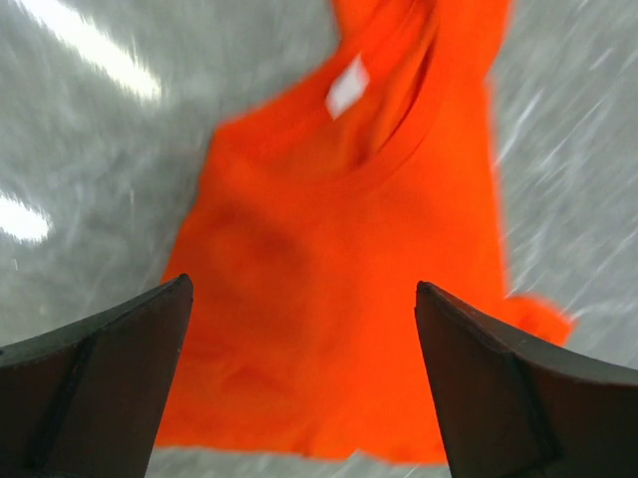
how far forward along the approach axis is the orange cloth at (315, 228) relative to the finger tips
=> 3.7 in
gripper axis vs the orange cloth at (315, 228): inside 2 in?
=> No
